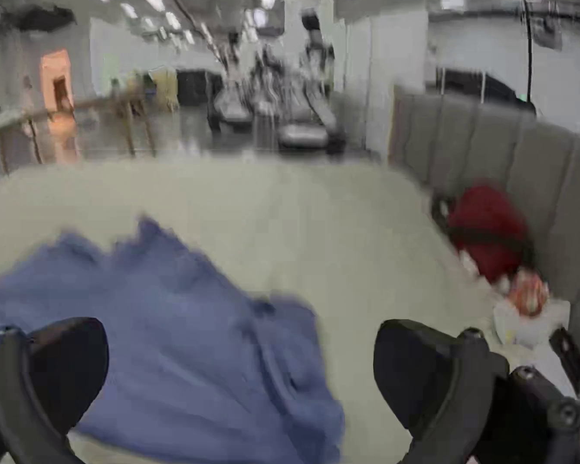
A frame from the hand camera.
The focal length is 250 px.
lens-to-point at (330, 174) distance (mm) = 918
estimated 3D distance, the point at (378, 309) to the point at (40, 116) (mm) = 2510
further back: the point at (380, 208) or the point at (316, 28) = point at (316, 28)
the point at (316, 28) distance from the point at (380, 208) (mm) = 2246
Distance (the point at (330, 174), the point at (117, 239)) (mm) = 748
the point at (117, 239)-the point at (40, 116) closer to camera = point at (117, 239)
